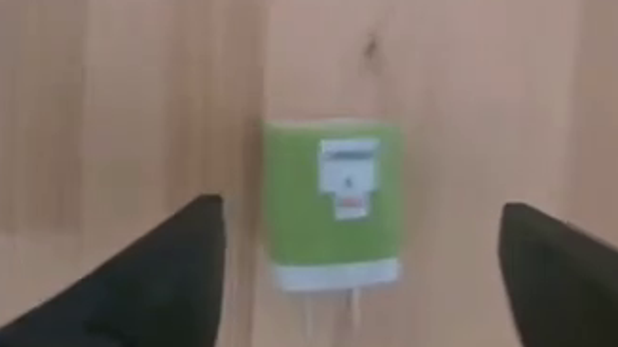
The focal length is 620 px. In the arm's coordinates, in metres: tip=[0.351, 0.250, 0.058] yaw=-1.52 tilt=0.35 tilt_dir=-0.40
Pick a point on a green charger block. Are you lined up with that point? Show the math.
Green charger block: at (334, 160)
Going straight down, the gripper lands at: (349, 204)
Offset right in the picture ≈ -0.003 m
Offset up in the picture ≈ 0.010 m
Picture right, in the arm's axes = (cos(yaw), sin(yaw)) = (cos(-1.52), sin(-1.52)) = (0.051, -0.999)
Picture up, in the arm's axes = (-sin(yaw), cos(yaw)) = (0.999, 0.051)
Move = offset right × picture right + offset up × picture up = -0.003 × (0.051, -0.999) + 0.010 × (0.999, 0.051) = (0.010, 0.004) m
Goal = tip + move = (0.351, 0.250) + (0.010, 0.004) = (0.361, 0.254) m
Distance to move = √(0.010² + 0.004²) = 0.011 m
Lined up (within 0.02 m)? 0.011 < 0.02, so yes
